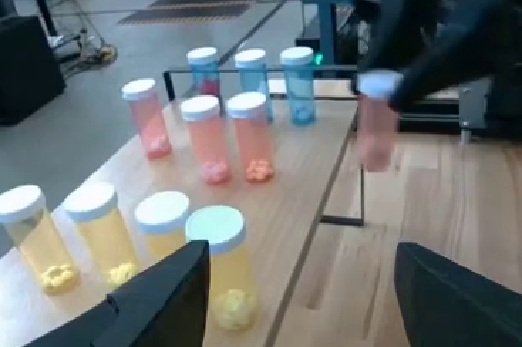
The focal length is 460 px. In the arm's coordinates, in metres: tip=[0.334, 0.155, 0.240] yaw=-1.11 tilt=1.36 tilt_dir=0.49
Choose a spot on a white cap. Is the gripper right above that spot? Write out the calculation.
White cap: at (216, 225)
Where the gripper would land: below the picture
Error right in the picture ≈ -0.040 m
Error up in the picture ≈ 0.080 m
Picture right, in the arm's axes = (cos(yaw), sin(yaw)) = (cos(-1.11), sin(-1.11)) = (0.445, -0.896)
Picture up, in the arm's axes = (-sin(yaw), cos(yaw)) = (0.896, 0.445)
Move = error right · picture right + error up · picture up = -0.040 · (0.445, -0.896) + 0.080 · (0.896, 0.445) = (0.054, 0.071) m
Goal = tip + move = (0.334, 0.155) + (0.054, 0.071) = (0.388, 0.226) m
Distance to move = √(0.054² + 0.071²) = 0.089 m
Lined up (within 0.02 m)? 0.089 ≥ 0.02, so no
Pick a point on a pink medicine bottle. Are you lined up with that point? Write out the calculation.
Pink medicine bottle: at (201, 107)
Where the gripper would land: below the picture
Error right in the picture ≈ -0.064 m
Error up in the picture ≈ 0.214 m
Picture right, in the arm's axes = (cos(yaw), sin(yaw)) = (cos(-1.11), sin(-1.11)) = (0.445, -0.896)
Picture up, in the arm's axes = (-sin(yaw), cos(yaw)) = (0.896, 0.445)
Move = error right · picture right + error up · picture up = -0.064 · (0.445, -0.896) + 0.214 · (0.896, 0.445) = (0.163, 0.153) m
Goal = tip + move = (0.334, 0.155) + (0.163, 0.153) = (0.497, 0.308) m
Distance to move = √(0.163² + 0.153²) = 0.224 m
Lined up (within 0.02 m)? 0.224 ≥ 0.02, so no
